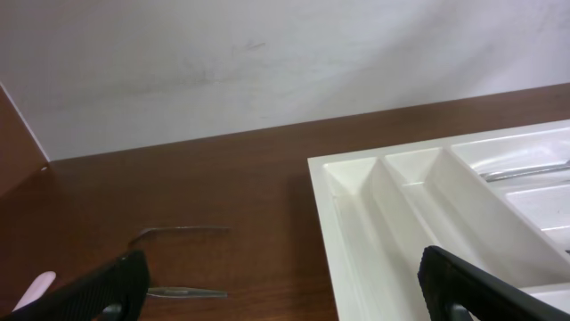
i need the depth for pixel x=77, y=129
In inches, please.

About 24.2 in from the camera.

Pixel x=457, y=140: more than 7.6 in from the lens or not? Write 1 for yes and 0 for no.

1

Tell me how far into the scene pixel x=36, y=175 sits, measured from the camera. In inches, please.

23.5 in, roughly.

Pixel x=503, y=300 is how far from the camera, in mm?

I'd estimate 60 mm.

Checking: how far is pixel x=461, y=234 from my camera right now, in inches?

About 11.9 in from the camera.

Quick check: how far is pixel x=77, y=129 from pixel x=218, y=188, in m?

roughly 0.397 m

